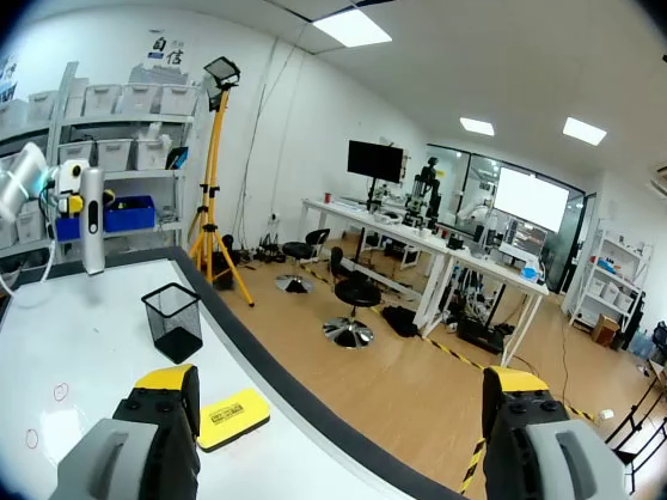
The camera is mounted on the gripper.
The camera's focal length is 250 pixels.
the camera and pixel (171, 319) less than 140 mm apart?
No
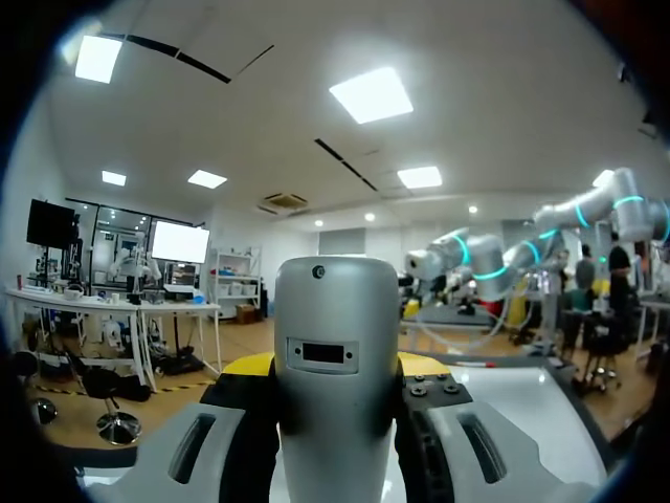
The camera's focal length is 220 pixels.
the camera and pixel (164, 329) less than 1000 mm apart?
No
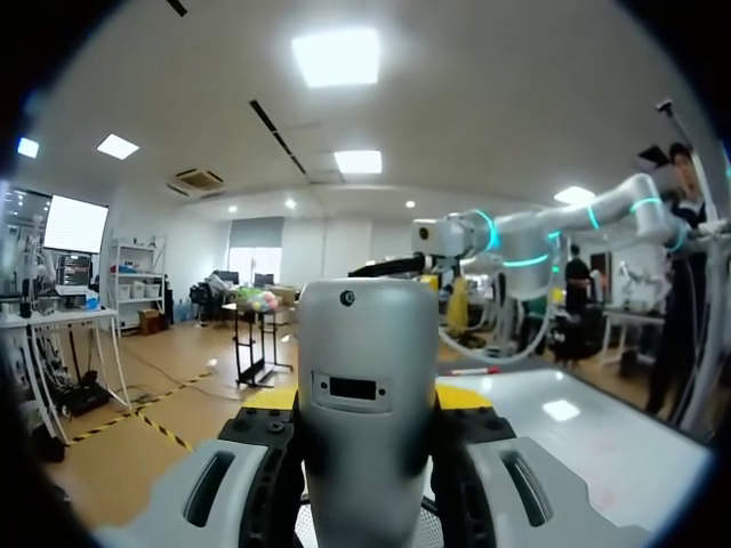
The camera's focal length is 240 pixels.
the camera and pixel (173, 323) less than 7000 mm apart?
Yes
